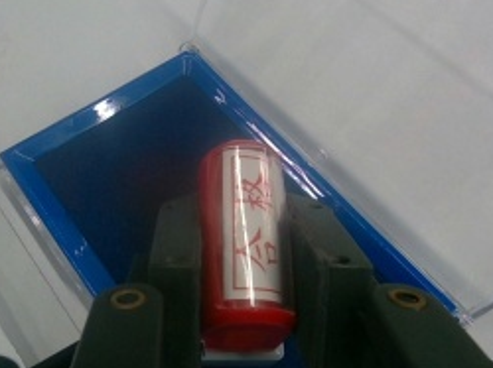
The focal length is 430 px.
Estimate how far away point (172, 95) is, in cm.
15.9
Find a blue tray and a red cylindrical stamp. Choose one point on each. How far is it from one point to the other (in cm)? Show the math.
Blue tray: at (105, 164), depth ≈ 14.6 cm
Red cylindrical stamp: at (247, 315), depth ≈ 8.1 cm
Offset in the image plane ≈ 5.4 cm
Depth offset = 14.6 - 8.1 = 6.5 cm
Distance = √(offset in the image plane² + depth offset²) = √(5.4² + 6.5²) = 8.5 cm
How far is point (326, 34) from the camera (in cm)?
19.7
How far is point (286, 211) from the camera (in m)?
0.10
